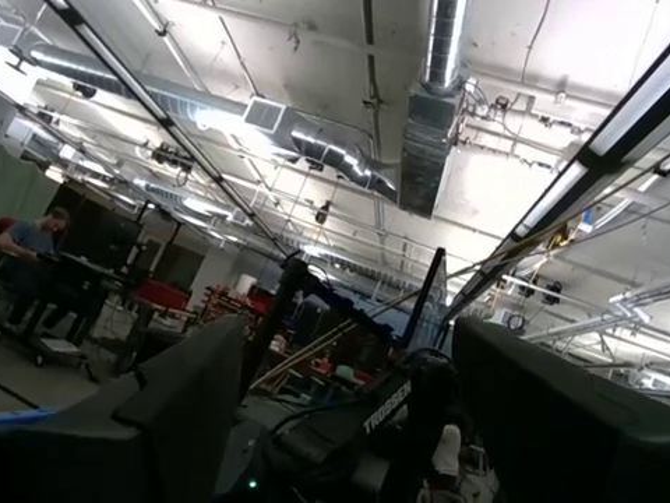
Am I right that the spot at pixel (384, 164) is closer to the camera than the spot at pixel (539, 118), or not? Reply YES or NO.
NO
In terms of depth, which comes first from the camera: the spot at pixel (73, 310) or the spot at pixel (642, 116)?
The spot at pixel (642, 116)
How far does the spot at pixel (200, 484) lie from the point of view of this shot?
0.08m
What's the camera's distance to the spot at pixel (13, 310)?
3.12m
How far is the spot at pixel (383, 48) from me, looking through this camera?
2.49m
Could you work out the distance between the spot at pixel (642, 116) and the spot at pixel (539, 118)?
1.32m
